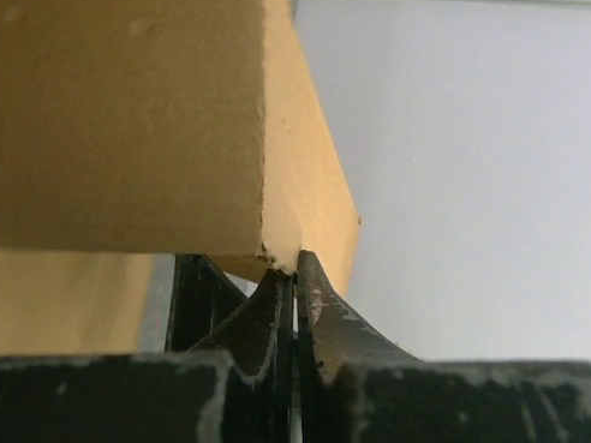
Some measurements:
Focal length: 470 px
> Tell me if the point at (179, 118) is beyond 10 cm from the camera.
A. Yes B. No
B. No
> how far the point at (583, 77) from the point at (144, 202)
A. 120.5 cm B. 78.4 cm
B. 78.4 cm
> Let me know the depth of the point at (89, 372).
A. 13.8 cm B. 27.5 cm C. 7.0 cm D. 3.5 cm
D. 3.5 cm
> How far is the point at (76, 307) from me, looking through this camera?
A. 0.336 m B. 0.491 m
A. 0.336 m
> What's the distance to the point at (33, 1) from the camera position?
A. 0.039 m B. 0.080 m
B. 0.080 m
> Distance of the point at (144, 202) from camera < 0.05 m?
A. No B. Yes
A. No
